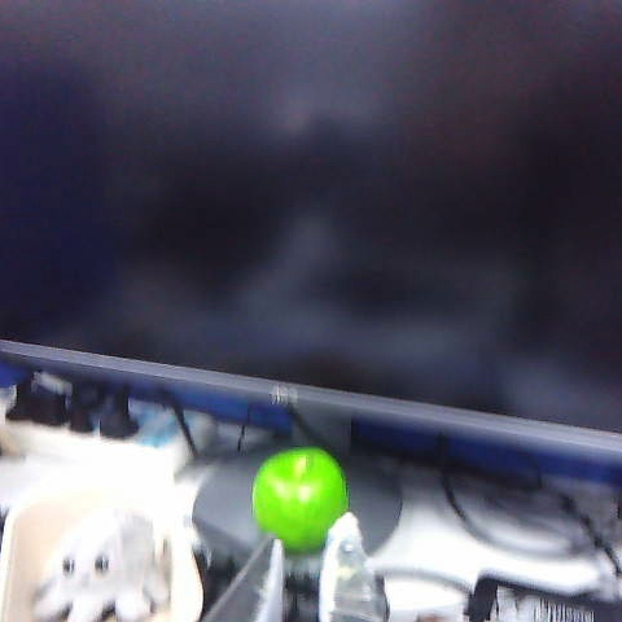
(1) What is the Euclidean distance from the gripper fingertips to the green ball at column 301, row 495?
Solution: I estimate 39.0 centimeters.
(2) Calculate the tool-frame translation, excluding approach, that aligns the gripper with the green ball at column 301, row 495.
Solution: Move 4.2 centimeters to the left and 28.9 centimeters down.
